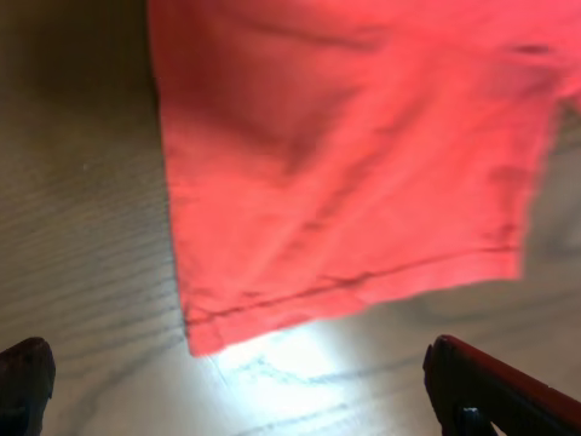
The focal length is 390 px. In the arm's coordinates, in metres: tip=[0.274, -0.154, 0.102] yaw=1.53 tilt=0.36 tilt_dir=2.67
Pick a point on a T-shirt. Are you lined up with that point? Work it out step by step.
T-shirt: at (357, 113)
Where the gripper would land: (205, 256)
Gap right in the picture ≈ 0.077 m
Gap up in the picture ≈ 0.074 m
Picture right, in the arm's axes = (cos(yaw), sin(yaw)) = (cos(1.53), sin(1.53)) = (0.041, 0.999)
Picture up, in the arm's axes = (-sin(yaw), cos(yaw)) = (-0.999, 0.041)
Move = gap right * picture right + gap up * picture up = 0.077 * (0.041, 0.999) + 0.074 * (-0.999, 0.041) = (-0.071, 0.080) m
New position = tip + move = (0.274, -0.154) + (-0.071, 0.080) = (0.203, -0.074) m
Distance to move = sqrt((-0.071)^2 + 0.080^2) = 0.107 m
Lined up (within 0.02 m)? 0.107 >= 0.02, so no
